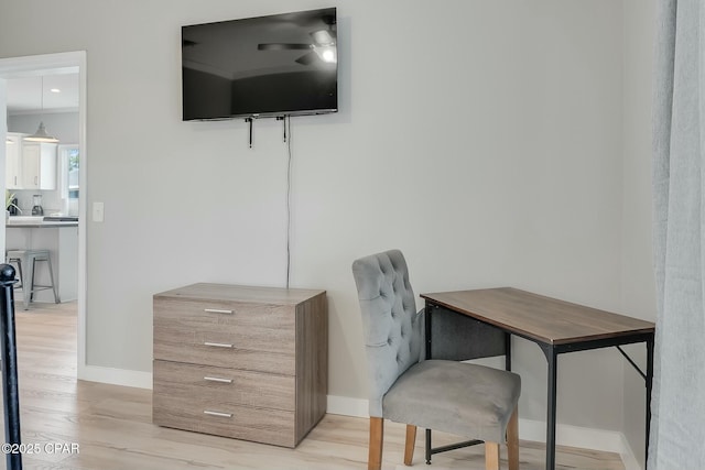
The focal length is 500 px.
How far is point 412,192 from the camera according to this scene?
2646mm

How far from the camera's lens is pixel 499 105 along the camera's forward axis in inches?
98.7

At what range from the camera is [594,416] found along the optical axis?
240cm

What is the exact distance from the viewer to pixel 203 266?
3014 millimetres

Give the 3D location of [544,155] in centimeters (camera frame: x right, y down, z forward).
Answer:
(94, -39, 245)

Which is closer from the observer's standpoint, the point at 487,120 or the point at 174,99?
the point at 487,120

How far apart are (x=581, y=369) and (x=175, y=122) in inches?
103

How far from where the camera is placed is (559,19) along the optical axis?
2.41 meters

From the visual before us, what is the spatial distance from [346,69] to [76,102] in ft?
22.1

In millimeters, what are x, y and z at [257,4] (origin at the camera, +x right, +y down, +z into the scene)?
(-546, -1320, 2883)

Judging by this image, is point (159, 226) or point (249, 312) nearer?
point (249, 312)

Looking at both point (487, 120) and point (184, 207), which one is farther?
point (184, 207)

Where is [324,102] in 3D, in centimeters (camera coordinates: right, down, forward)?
(-15, -70, 264)

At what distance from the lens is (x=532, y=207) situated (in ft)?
8.11

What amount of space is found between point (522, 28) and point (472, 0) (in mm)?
294

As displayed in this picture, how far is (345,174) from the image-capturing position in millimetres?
2748

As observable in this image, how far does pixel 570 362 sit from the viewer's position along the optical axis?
7.98 ft

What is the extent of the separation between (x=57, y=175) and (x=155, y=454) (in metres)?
7.81

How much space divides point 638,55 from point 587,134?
43cm

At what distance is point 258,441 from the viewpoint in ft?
7.89

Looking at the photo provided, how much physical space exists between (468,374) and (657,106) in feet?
3.94
